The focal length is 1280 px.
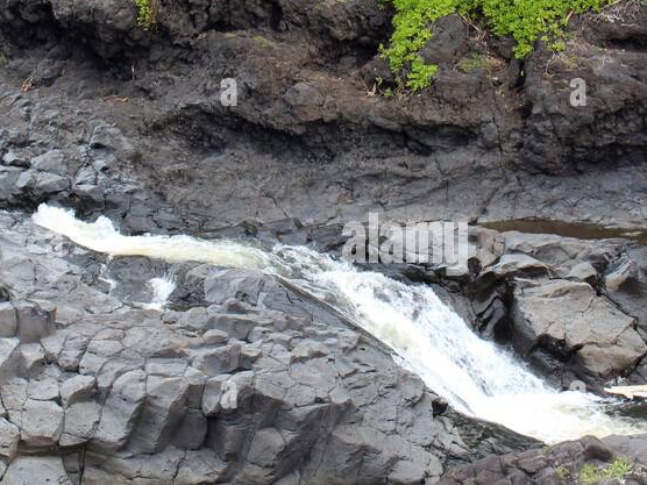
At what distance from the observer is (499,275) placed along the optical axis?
14.9 m

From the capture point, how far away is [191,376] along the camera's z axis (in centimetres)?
1189

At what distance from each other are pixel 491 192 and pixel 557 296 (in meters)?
3.00

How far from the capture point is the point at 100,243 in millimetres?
15947

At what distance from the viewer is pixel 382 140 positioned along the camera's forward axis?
17.8 metres

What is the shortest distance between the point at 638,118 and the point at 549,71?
53.8 inches

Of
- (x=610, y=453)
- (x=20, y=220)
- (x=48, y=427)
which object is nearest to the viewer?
(x=610, y=453)

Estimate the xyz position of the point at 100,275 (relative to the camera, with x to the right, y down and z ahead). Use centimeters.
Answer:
(-243, 36, 1417)

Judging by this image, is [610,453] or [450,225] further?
[450,225]

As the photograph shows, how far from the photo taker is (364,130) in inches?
701

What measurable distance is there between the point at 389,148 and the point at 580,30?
317cm

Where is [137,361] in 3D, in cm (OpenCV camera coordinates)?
(-173, 112, 1210)

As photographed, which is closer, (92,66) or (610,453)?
(610,453)

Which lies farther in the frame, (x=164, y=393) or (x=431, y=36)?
(x=431, y=36)

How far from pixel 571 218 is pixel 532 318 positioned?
9.15 ft

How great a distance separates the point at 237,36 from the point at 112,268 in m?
5.45

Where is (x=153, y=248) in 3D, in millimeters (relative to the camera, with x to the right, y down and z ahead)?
(-2065, 77, 15754)

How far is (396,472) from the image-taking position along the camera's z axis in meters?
11.9

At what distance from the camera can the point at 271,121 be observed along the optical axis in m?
18.0

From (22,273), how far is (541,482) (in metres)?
6.04

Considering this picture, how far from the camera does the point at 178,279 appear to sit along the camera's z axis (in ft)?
46.7

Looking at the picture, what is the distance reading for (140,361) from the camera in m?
12.1

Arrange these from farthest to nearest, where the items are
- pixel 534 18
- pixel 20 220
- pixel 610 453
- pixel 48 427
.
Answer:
1. pixel 534 18
2. pixel 20 220
3. pixel 48 427
4. pixel 610 453
